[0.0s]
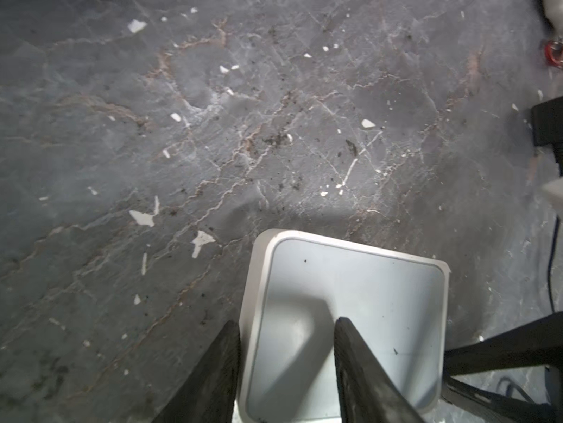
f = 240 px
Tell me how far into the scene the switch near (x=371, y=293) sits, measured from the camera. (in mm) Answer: 108 mm
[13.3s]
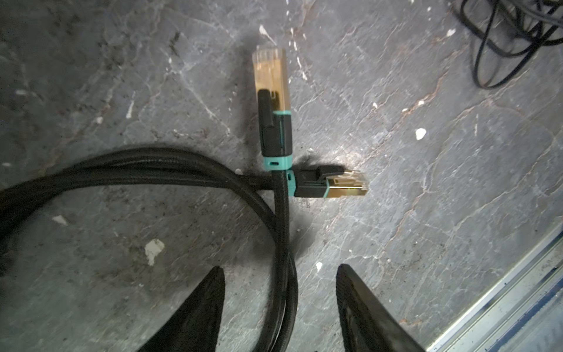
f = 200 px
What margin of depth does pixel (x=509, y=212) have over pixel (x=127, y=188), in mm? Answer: 67 mm
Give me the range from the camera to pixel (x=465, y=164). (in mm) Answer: 135 mm
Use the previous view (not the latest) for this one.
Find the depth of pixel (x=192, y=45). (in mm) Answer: 106 mm
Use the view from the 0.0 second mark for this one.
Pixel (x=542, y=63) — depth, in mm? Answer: 212 mm
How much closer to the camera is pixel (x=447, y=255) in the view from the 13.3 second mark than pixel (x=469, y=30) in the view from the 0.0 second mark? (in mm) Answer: 30 mm
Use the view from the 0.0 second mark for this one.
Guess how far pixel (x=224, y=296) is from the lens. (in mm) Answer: 108 mm
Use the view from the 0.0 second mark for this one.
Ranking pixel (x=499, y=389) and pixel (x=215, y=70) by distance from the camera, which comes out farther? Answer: Pixel (x=499, y=389)
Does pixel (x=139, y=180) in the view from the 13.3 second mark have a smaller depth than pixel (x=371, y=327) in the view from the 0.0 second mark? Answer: Yes
